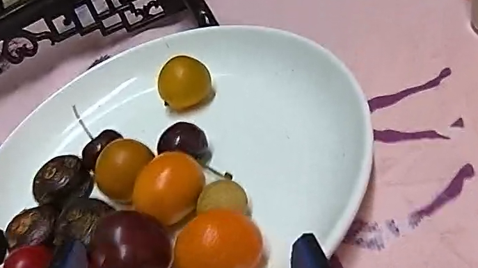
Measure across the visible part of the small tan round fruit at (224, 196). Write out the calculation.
Physical size ≈ 2.3 cm
Edge pixels: (200, 195), (247, 197)
Apparent size = √((247 - 200)² + (197 - 195)²) = 47 px
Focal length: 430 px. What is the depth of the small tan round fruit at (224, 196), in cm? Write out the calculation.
Depth = focal length · physical size / apparent size = 430 · 2.3 / 47 = 21.0 cm
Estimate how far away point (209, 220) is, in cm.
17.9
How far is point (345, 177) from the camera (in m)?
0.190
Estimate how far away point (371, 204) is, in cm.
20.0
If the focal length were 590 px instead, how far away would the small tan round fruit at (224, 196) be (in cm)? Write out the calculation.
Depth = focal length · physical size / apparent size = 590 · 2.3 / 47 = 28.9 cm
